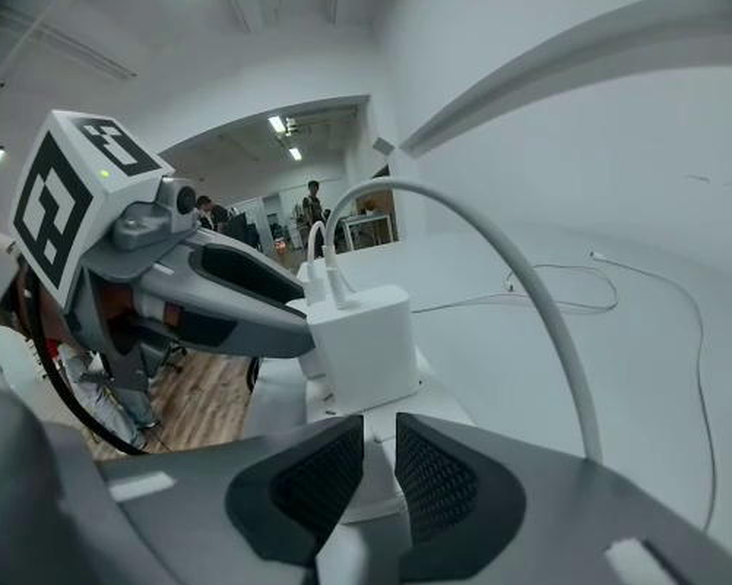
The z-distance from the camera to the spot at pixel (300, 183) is 5032 millimeters.
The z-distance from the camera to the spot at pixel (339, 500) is 78 millimeters.
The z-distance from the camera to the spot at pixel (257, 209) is 4777 millimeters.
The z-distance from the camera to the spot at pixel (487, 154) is 1139 millimeters.
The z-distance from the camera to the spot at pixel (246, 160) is 4682 millimeters.
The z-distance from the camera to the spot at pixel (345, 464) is 86 millimeters.
